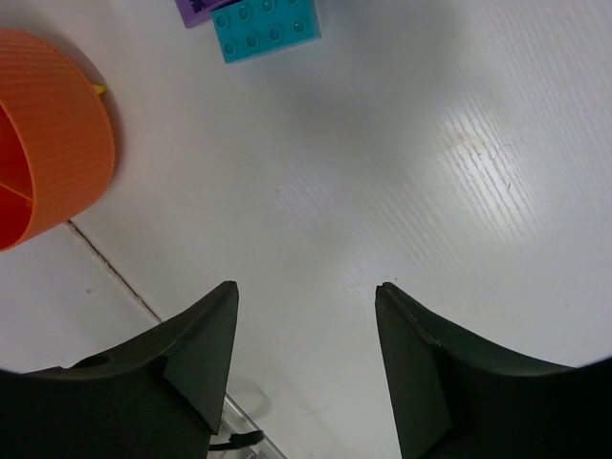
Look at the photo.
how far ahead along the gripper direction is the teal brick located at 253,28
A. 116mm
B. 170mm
B.
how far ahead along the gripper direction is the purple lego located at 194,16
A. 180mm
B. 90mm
A.
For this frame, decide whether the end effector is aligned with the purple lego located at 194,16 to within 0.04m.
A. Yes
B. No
B.
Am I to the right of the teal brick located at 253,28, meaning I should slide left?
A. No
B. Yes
B.
